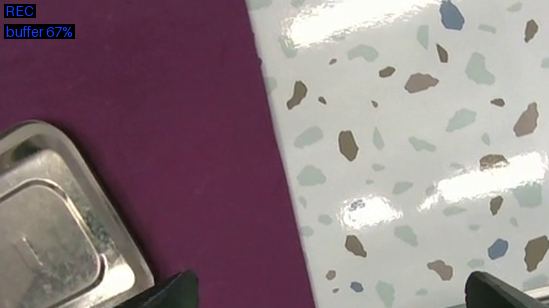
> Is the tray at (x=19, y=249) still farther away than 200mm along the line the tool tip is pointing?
no
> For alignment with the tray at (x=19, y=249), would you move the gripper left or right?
left
